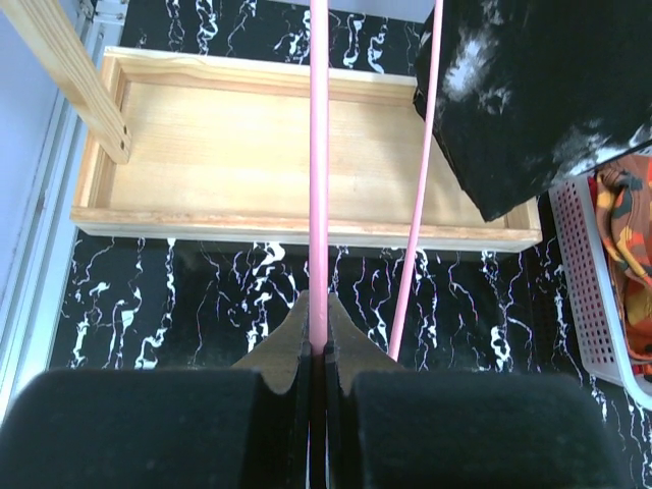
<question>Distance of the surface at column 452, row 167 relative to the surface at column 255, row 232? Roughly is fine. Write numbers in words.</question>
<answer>Two hundred forty-two millimetres.</answer>
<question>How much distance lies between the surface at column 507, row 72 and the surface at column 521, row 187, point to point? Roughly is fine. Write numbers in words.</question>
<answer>One hundred five millimetres.</answer>
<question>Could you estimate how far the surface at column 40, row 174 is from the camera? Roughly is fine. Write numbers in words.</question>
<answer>Five hundred fourteen millimetres.</answer>
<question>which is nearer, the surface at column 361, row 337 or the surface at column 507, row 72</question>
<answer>The surface at column 361, row 337.</answer>
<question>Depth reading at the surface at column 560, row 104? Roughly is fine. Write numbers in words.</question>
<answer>Three hundred seventeen millimetres.</answer>
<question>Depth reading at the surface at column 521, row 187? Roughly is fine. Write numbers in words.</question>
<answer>Three hundred seventy-five millimetres.</answer>
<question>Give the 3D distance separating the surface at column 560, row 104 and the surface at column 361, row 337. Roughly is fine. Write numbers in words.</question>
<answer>Three hundred fifteen millimetres.</answer>
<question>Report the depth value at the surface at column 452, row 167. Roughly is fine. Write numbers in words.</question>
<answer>Four hundred fifty-six millimetres.</answer>
